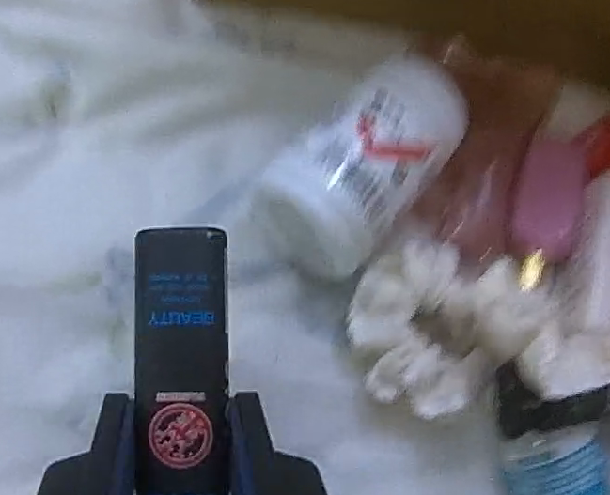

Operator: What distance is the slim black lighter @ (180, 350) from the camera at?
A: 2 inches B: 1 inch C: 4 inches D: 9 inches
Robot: C
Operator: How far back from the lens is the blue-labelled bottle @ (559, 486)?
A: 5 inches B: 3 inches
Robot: A
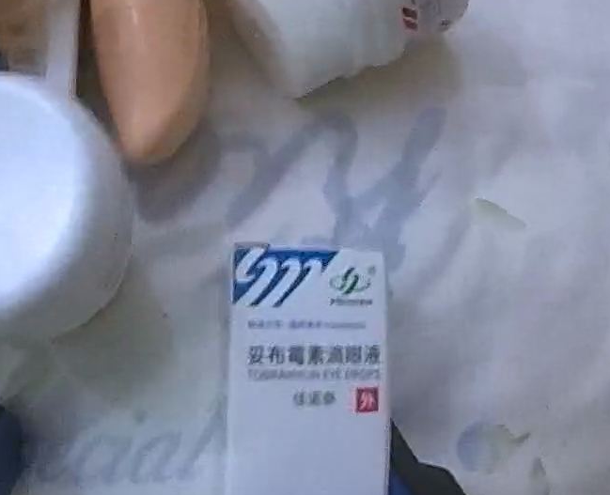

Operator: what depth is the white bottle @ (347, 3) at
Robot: 4 inches.
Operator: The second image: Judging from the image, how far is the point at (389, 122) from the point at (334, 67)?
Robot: 1 inch.
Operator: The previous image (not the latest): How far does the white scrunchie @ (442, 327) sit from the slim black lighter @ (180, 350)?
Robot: 3 inches.
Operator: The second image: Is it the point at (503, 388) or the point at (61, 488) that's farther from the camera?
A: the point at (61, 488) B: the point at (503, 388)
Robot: B
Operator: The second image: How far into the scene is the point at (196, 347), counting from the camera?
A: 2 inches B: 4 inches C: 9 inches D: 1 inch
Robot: B
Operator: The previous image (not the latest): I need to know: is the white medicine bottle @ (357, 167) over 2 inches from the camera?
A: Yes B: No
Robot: A
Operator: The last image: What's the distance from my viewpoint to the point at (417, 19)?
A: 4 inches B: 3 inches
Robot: A
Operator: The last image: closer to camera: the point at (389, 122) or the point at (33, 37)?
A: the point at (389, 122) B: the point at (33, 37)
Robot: B
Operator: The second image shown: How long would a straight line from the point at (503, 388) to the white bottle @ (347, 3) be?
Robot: 3 inches.
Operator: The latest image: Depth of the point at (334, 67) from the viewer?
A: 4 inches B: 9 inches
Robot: A
